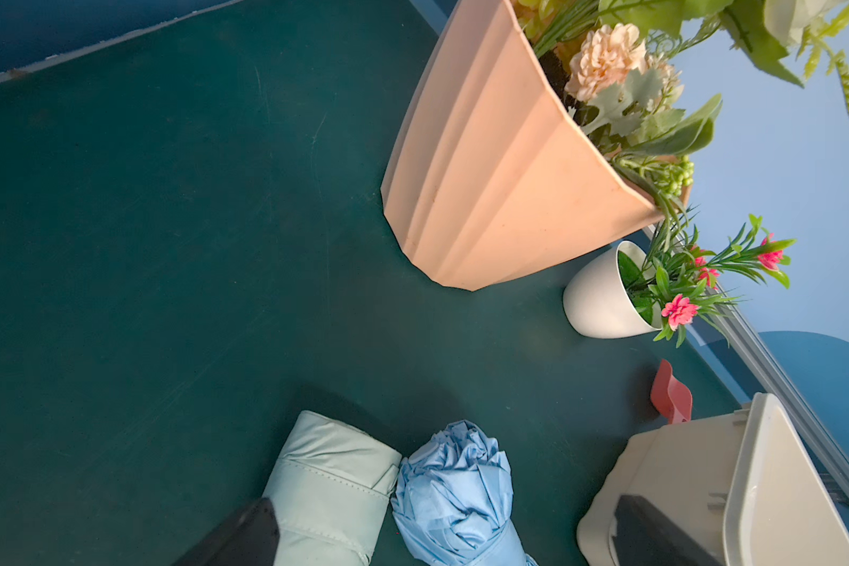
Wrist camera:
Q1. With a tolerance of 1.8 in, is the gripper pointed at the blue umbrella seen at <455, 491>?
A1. No.

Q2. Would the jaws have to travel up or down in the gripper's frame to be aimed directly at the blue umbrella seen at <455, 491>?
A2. down

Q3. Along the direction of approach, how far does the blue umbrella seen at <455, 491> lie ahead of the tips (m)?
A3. 0.078

